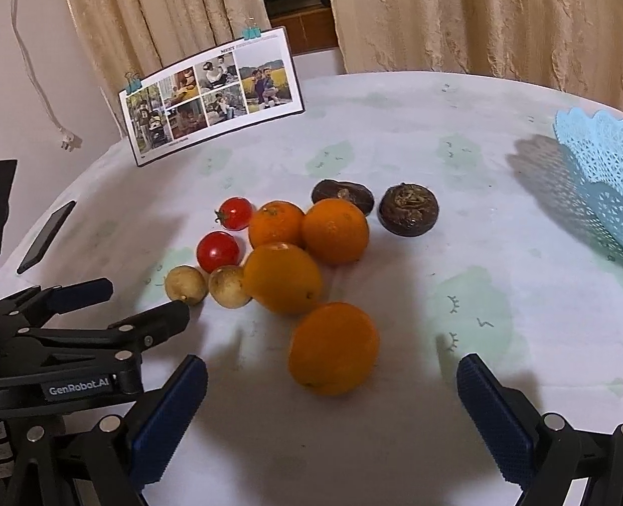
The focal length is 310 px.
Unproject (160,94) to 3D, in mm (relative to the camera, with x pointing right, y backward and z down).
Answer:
(-242, -403, -254)

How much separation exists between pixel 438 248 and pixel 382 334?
2.64 inches

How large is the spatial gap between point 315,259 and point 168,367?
0.11m

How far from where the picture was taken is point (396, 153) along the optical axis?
0.27 meters

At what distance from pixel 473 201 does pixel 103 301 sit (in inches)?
11.54

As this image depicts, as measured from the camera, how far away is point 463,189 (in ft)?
0.69

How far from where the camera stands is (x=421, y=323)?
14.3 cm

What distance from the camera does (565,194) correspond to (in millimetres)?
183

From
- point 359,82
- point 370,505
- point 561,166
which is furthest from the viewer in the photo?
point 359,82

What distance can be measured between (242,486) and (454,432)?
94 millimetres

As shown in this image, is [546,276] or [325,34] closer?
[546,276]

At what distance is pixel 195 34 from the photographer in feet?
1.86

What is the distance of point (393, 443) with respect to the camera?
0.10 m

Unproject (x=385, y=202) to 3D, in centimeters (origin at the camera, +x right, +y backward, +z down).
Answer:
(4.7, -19.1, -3.2)

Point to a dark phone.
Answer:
(45, 238)

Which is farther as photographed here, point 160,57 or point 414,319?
point 160,57

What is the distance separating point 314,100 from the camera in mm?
449

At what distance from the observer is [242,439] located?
0.12 meters
